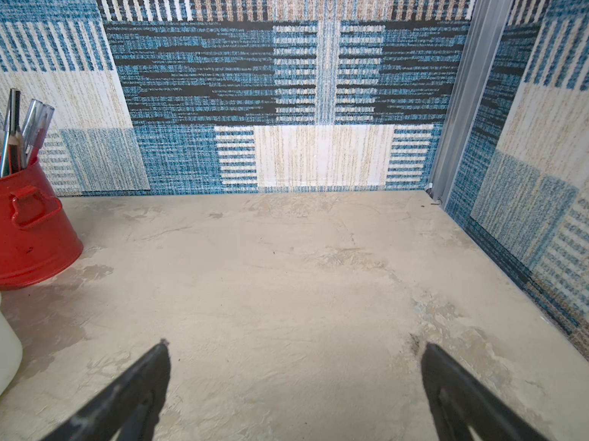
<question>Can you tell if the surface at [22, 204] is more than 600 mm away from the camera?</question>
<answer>no</answer>
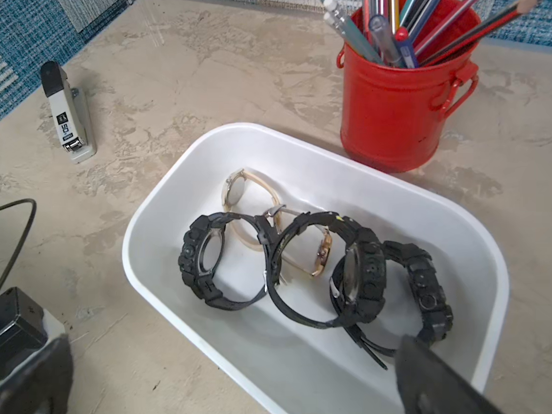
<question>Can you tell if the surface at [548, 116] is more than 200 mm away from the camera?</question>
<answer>yes</answer>
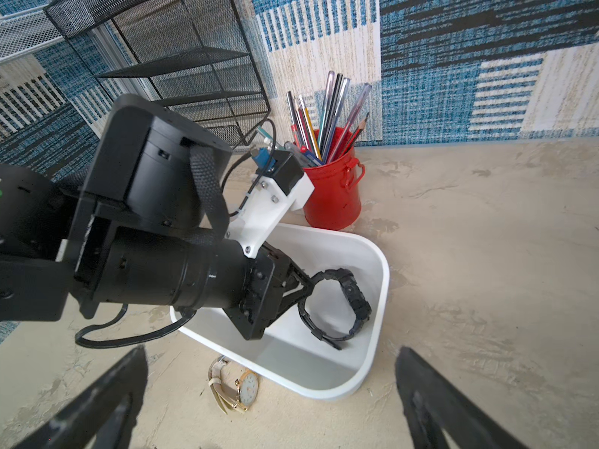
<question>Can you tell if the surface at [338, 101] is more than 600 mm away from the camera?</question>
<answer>no</answer>
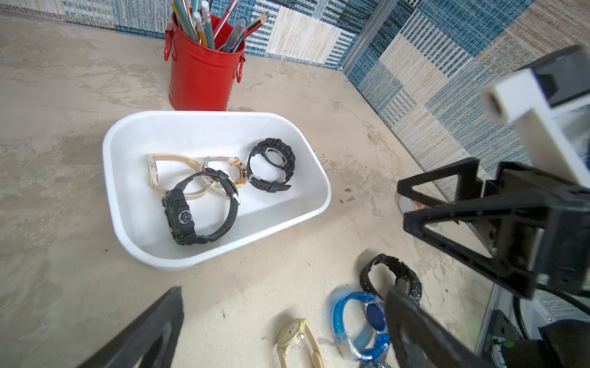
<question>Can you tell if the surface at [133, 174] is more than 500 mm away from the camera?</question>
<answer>no</answer>
